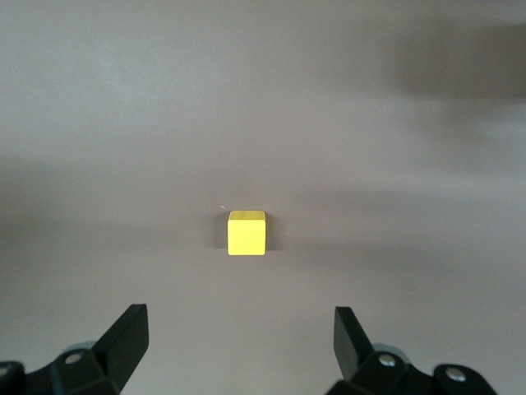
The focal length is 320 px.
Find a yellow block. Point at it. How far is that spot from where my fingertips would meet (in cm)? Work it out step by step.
Where the fingertips would meet: pixel (244, 314), depth ≈ 16.4 cm
Yellow block: pixel (245, 224), depth ≈ 41.9 cm
Ahead = object depth - fingertip depth = 41.9 - 16.4 = 25.5 cm
Right of the fingertips ≈ -1.5 cm
Down from the fingertips ≈ -2.6 cm
Straight-line distance = sqrt(ahead^2 + right^2 + down^2) = sqrt(25.5^2 + (-1.5)^2 + (-2.6)^2) = 25.7 cm
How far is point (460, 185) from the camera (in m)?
0.453
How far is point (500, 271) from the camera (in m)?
0.484
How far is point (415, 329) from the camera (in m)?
0.509
